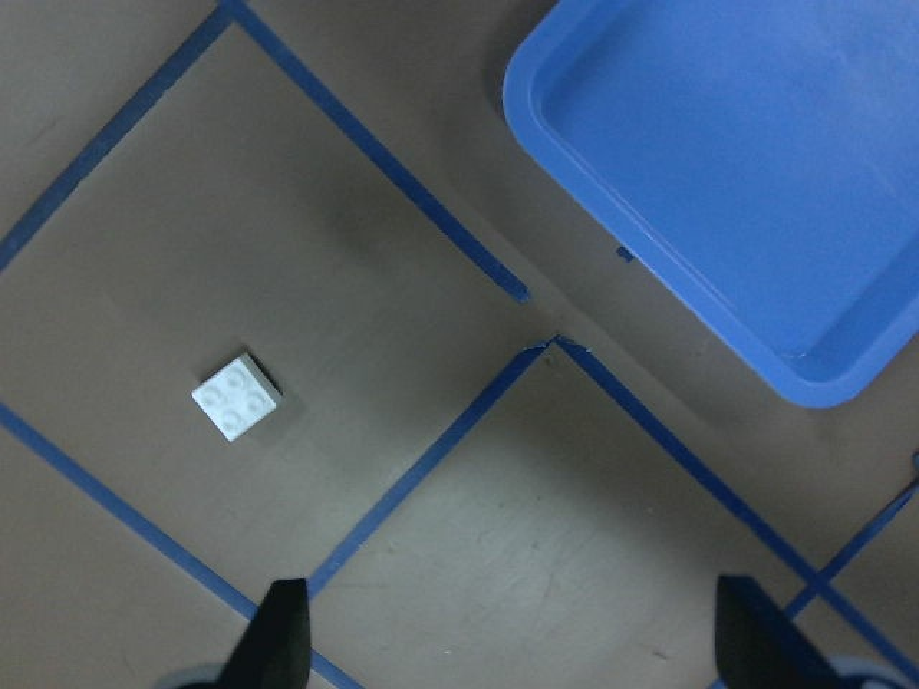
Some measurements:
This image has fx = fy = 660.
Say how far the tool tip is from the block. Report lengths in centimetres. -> 24.0 cm.
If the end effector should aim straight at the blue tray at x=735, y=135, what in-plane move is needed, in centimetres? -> Right by 13.8 cm, then up by 15.2 cm.
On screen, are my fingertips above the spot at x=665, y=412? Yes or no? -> No.
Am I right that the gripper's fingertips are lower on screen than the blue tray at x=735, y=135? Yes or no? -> Yes.
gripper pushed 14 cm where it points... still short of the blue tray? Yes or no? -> Yes.
